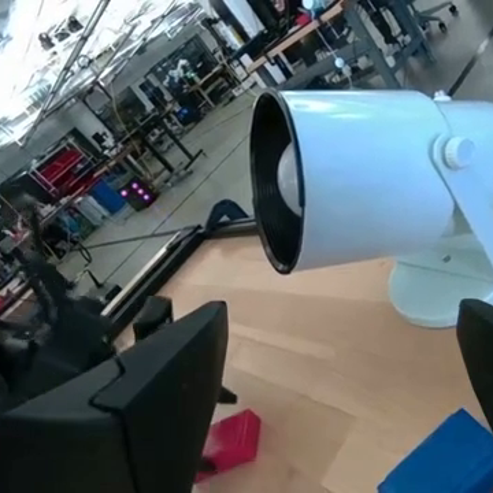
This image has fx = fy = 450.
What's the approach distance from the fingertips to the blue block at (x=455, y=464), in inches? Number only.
2.6

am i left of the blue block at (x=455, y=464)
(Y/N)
Y

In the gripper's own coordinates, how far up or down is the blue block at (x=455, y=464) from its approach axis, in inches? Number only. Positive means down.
4.7

